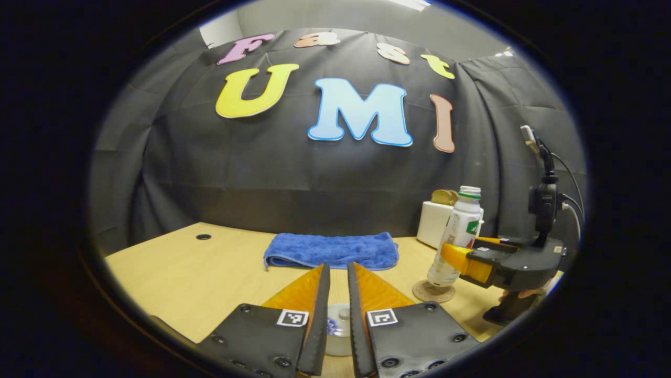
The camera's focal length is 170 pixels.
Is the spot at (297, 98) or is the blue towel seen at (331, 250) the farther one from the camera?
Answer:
Of the spot at (297, 98) and the blue towel seen at (331, 250), the one sitting further away is the spot at (297, 98).
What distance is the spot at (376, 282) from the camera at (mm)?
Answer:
From the lens, the spot at (376, 282) is about 104 mm away.
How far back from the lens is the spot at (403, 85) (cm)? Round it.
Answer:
The z-distance from the camera to the spot at (403, 85) is 60 cm.
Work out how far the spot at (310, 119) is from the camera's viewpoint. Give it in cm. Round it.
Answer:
The distance between the lens and the spot at (310, 119) is 58 cm.
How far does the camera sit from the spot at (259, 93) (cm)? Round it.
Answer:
Along the camera's viewing axis, the spot at (259, 93) is 53 cm out.
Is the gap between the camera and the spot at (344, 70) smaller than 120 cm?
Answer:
Yes
